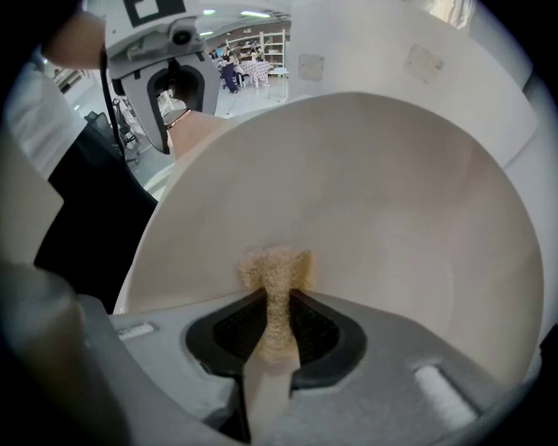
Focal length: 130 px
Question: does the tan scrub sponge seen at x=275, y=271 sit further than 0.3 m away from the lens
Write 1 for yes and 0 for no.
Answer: 0

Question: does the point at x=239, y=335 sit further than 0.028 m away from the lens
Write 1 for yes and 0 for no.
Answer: 1

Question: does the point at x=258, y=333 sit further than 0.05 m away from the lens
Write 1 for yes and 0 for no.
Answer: 1

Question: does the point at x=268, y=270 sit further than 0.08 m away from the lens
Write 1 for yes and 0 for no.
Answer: 1

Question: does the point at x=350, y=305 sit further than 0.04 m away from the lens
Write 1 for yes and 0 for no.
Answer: 1

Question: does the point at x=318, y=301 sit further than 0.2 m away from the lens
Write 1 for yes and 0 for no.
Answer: 0

